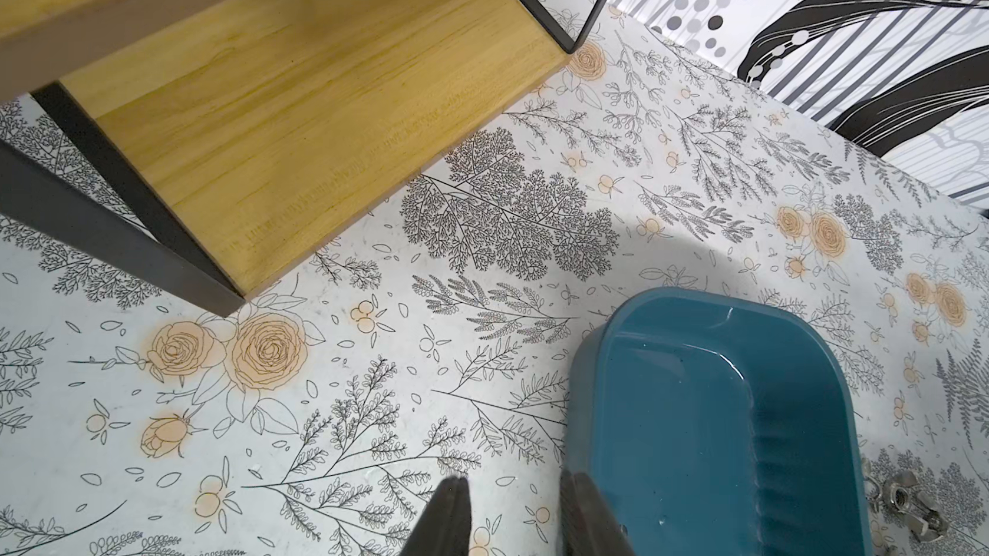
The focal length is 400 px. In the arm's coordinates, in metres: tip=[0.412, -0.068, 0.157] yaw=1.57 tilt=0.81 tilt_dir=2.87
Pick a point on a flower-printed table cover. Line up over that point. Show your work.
Flower-printed table cover: pixel (185, 463)
Going straight down, the gripper lands at: (438, 435)
Offset right in the picture ≈ -0.123 m
Offset up in the picture ≈ -0.008 m
Picture right, in the arm's axes = (cos(yaw), sin(yaw)) = (cos(1.57), sin(1.57)) = (0.001, 1.000)
Picture up, in the arm's axes = (-sin(yaw), cos(yaw)) = (-1.000, 0.001)
Move = offset right · picture right + offset up · picture up = -0.123 · (0.001, 1.000) + (-0.008) · (-1.000, 0.001) = (0.008, -0.123) m
New position = tip + move = (0.412, -0.068) + (0.008, -0.123) = (0.420, -0.191) m
Distance to move = √(0.008² + (-0.123)²) = 0.123 m
Lined up before the move (within 0.02 m)? 0.123 ≥ 0.02, so no
